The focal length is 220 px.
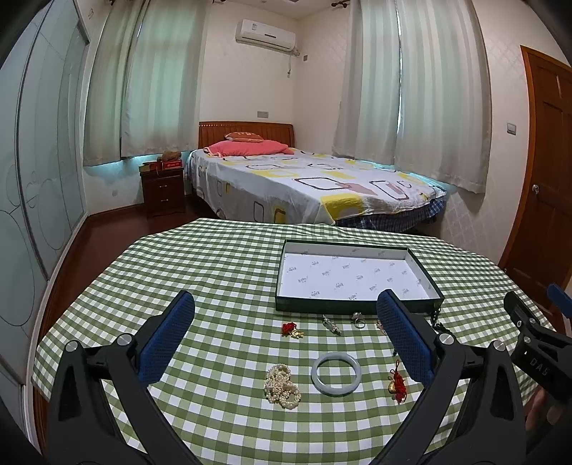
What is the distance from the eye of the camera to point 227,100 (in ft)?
7.628

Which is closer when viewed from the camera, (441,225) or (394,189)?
(394,189)

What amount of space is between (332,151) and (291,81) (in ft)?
4.449

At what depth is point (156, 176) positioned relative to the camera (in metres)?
1.845

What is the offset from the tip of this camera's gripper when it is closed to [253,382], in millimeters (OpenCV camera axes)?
(-42, 162, 103)

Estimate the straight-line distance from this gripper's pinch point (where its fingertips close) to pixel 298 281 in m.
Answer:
0.317

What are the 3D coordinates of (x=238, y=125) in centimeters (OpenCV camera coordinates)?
(-59.4, -130.7, 247.5)

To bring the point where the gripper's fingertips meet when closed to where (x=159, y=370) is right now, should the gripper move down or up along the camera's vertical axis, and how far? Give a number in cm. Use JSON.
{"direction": "down", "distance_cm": 2.4}

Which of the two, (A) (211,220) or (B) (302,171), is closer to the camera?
(A) (211,220)

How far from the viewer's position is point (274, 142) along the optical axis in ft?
7.894

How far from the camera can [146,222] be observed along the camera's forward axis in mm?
1870

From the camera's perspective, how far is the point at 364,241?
0.597 m

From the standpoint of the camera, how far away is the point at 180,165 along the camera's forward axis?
78.65 inches

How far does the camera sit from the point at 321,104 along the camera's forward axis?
8.002 ft

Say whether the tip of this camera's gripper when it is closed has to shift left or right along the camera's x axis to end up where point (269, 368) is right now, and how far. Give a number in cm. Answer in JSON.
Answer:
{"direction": "left", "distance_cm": 2.2}

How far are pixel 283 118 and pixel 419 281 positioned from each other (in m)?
3.001

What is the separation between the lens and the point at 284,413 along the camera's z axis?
0.194 m

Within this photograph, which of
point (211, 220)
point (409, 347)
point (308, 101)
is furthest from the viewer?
point (308, 101)

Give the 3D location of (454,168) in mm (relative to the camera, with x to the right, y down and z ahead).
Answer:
(1357, -501, 1345)

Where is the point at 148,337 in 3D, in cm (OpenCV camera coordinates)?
(-5.6, 4.3, 6.9)

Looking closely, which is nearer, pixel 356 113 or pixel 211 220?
pixel 211 220

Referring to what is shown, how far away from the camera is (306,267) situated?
0.489 m

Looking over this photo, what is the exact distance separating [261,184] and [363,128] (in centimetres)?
149.5

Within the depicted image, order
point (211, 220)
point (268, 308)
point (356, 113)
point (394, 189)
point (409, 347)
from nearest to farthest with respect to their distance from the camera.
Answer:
point (409, 347) < point (268, 308) < point (211, 220) < point (394, 189) < point (356, 113)

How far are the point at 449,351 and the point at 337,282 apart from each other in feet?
1.301

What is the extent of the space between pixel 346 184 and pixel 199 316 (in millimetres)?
927

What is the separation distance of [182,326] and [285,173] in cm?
114.7
